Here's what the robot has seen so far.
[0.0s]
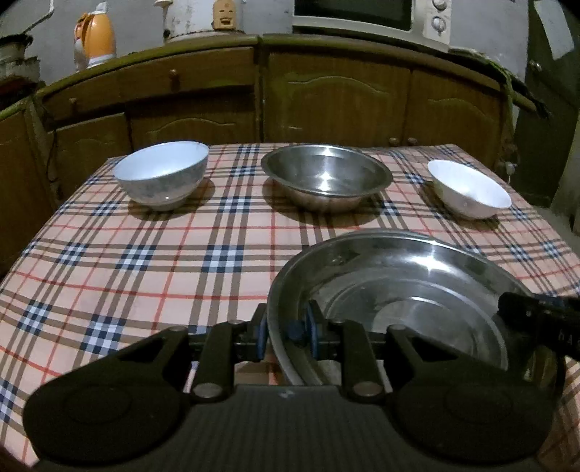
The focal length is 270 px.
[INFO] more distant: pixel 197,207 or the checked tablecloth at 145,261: pixel 197,207
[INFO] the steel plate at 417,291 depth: 8.5 inches
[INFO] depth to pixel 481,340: 6.6 inches
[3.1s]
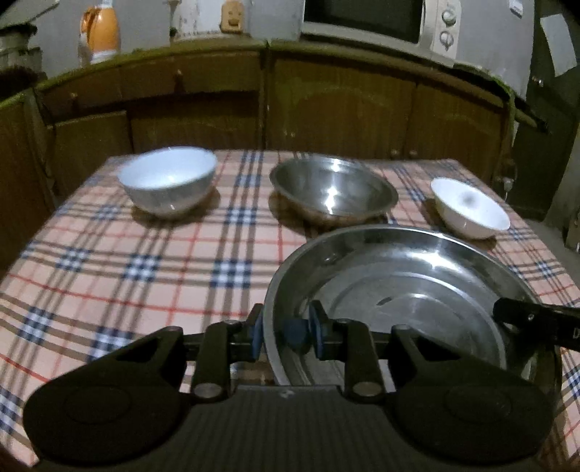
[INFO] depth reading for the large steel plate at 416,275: 8.9 inches
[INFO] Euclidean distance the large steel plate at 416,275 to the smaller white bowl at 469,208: 11.4 inches
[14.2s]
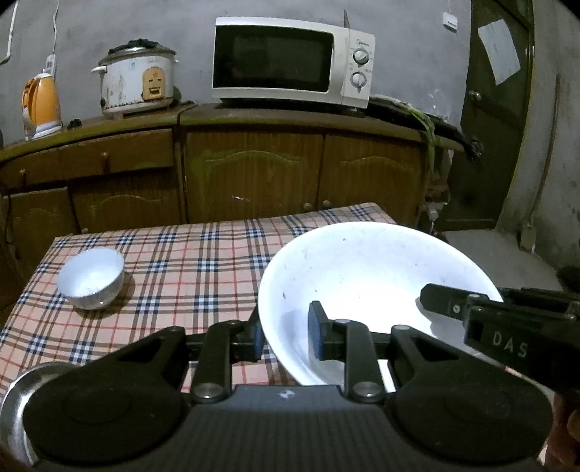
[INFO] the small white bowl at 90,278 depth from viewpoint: 15.2 inches
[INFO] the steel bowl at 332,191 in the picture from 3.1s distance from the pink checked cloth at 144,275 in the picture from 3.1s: 11.1 inches
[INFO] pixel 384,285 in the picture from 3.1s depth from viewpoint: 8.6 inches
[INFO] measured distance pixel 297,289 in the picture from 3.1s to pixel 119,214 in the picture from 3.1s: 11.7 inches
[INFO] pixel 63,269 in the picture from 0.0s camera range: 9.3 inches
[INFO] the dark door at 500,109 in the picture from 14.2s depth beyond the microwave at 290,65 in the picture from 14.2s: 23.2 inches
